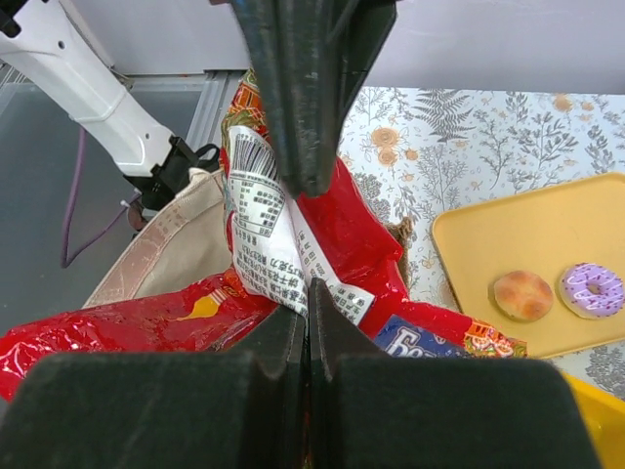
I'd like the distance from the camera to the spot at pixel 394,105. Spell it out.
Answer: Sixty-seven centimetres.
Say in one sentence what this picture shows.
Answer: A robot gripper is at a red plastic package beside a yellow tray of bread-like items, with another robot arm nearby.
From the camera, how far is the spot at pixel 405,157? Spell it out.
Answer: Sixty-one centimetres.
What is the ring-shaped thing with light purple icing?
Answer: A doughnut, possibly a toy.
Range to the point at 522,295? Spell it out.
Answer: Forty-six centimetres.
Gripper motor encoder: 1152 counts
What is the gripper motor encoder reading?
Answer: The gripper motor encoder reads 1152 counts.
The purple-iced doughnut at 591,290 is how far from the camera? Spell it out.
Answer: Forty-seven centimetres.
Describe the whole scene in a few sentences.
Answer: A dark gripper is close to a crumpled, shiny red package with a white printed label, which sits at a beige bag. To the right, a yellow tray with a round bun and an iced doughnut rests on a floral-patterned surface. A white and black robot arm reaches in from the upper left.
